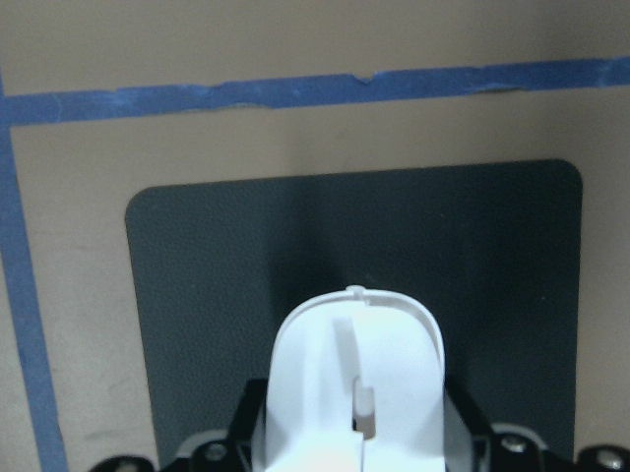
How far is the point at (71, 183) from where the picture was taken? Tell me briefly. It's about 0.157 m away.
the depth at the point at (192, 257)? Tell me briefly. It's about 0.164 m away.
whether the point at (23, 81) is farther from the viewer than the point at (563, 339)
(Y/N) N.
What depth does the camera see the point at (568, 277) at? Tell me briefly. Roughly 0.174 m.
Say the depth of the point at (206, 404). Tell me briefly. About 0.172 m.
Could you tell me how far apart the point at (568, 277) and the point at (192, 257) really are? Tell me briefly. approx 0.141 m
